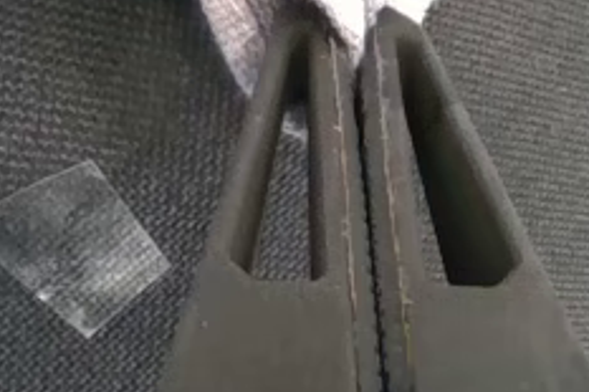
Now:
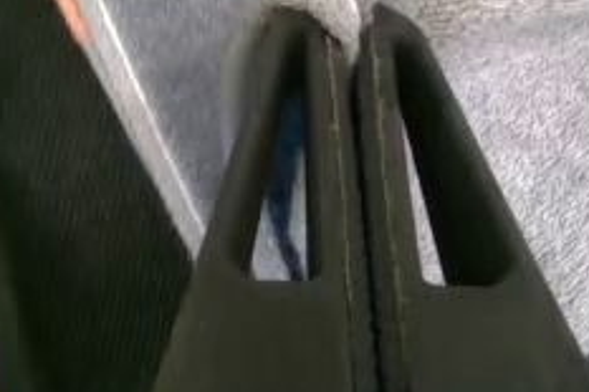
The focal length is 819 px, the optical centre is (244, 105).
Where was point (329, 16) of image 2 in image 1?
moved
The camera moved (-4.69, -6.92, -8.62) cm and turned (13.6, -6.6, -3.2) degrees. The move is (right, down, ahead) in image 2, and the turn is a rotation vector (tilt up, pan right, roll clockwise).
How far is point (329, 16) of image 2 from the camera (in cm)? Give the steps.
Match in image 1: it moved, so can't triangulate
Depth: about 12.4 cm
